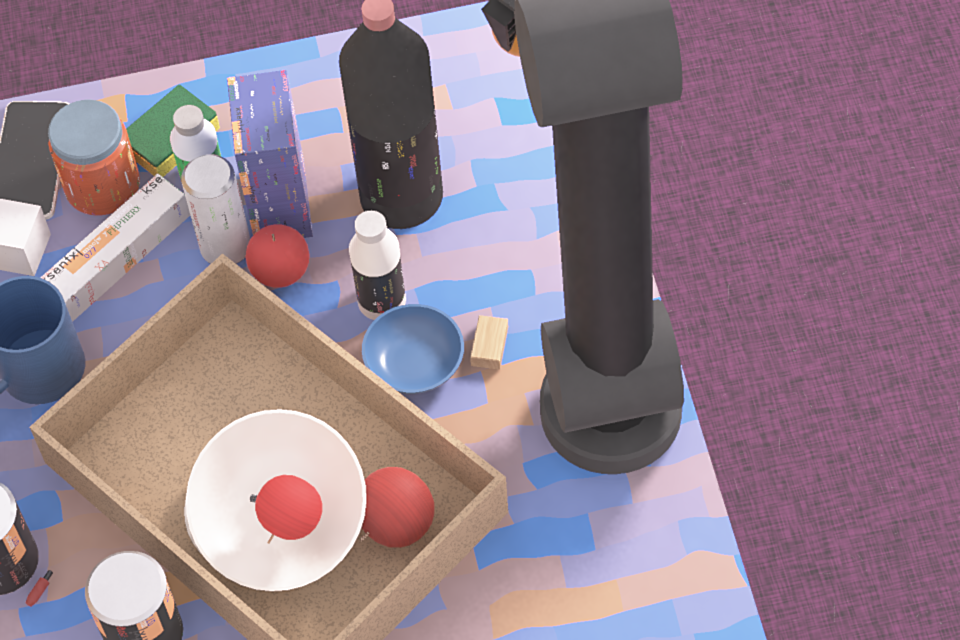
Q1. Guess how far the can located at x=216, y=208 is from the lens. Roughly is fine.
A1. 8 feet

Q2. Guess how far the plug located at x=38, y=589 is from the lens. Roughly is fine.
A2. 7 feet

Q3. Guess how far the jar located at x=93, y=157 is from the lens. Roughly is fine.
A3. 8 feet

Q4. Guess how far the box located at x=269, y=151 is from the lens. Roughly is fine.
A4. 8 feet

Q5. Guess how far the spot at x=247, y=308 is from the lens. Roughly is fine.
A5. 8 feet

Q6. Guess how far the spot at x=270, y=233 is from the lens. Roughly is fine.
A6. 8 feet

